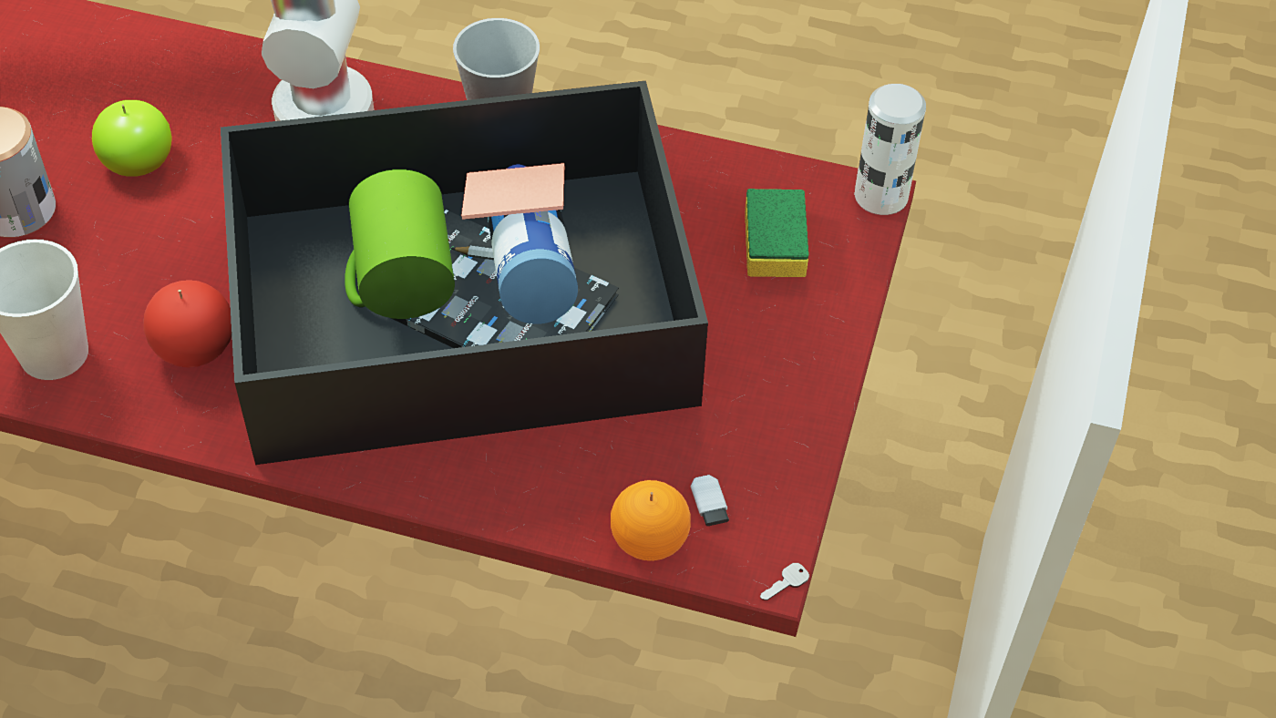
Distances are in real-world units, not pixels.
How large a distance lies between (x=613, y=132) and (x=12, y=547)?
39.18 inches

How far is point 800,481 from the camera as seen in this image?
1.635 m

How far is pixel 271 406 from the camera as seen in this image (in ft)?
5.164

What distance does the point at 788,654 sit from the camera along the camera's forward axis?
2.216 meters

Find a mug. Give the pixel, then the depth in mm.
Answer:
[399,246], 1655 mm

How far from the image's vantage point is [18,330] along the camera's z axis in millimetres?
1615

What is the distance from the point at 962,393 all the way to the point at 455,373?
3.464ft

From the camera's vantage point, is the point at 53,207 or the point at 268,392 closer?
the point at 268,392

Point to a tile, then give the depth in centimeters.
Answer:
[514, 191], 170.1 centimeters

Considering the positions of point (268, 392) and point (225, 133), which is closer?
point (268, 392)

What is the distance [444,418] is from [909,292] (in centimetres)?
109.1

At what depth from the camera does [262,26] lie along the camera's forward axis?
2.868m

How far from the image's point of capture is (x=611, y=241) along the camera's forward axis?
5.904 ft

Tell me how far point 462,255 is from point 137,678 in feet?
2.474

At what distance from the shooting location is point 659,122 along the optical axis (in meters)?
2.757

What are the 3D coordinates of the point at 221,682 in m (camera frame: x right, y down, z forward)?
(-0.488, 0.379, 2.179)

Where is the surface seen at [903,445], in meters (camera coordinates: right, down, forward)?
(0.344, 0.111, 2.407)

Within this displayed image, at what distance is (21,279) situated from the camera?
1670 mm

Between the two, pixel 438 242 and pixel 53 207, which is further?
pixel 53 207
